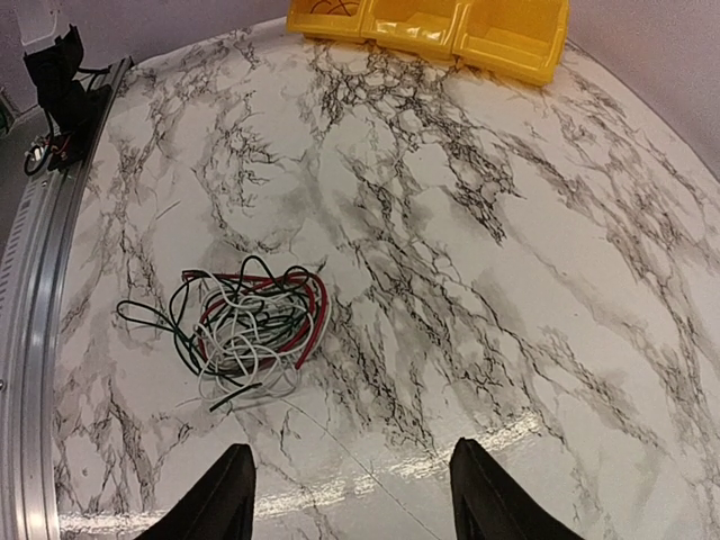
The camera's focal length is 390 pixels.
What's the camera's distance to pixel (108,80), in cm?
It's 54.2 centimeters away.
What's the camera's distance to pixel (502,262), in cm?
It's 27.2 centimeters away.
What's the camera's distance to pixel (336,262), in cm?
It's 28.6 centimeters away.
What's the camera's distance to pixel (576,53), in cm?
It's 44.3 centimeters away.
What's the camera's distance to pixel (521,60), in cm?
It's 36.4 centimeters away.
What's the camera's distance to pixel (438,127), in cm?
It's 35.9 centimeters away.
